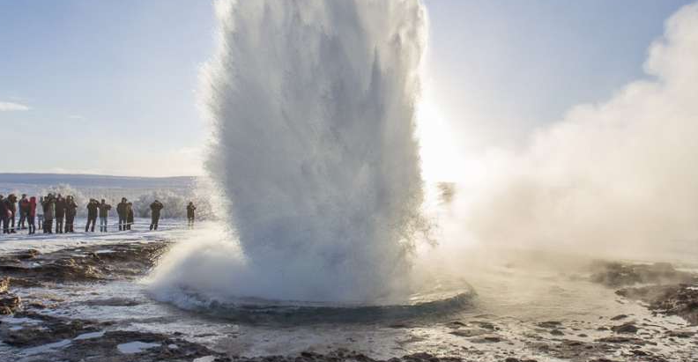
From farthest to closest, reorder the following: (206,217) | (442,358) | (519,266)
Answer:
(206,217) > (519,266) > (442,358)

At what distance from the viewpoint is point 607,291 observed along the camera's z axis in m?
11.1

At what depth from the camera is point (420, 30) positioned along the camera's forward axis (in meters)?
11.2

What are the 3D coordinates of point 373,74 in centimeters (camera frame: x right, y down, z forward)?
(44, -195, 994)

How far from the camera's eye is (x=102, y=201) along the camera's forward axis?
29.6 meters

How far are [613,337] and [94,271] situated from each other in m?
10.9

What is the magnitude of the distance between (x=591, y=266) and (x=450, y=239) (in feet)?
25.6

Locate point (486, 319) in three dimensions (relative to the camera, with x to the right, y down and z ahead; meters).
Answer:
(2.01, 2.02, 8.18)

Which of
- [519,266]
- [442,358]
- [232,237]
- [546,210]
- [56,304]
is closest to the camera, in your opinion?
[442,358]

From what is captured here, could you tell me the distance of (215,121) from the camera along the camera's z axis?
1090cm

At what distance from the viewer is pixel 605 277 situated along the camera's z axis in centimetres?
1290

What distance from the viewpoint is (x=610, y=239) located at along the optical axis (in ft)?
76.6

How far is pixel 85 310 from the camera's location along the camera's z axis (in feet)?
27.6

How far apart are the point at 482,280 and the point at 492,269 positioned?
225cm

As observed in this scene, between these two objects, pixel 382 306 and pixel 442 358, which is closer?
pixel 442 358

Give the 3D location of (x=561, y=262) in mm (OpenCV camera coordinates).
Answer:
(6060, 2317, 15872)

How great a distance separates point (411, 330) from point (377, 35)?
5.66 metres

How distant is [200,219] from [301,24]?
34377 millimetres

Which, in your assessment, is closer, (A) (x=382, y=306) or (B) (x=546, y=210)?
(A) (x=382, y=306)

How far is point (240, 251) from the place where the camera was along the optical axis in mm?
11747

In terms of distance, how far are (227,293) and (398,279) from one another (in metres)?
3.02

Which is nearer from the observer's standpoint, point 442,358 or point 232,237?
point 442,358

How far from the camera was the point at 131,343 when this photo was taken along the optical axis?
6502 millimetres
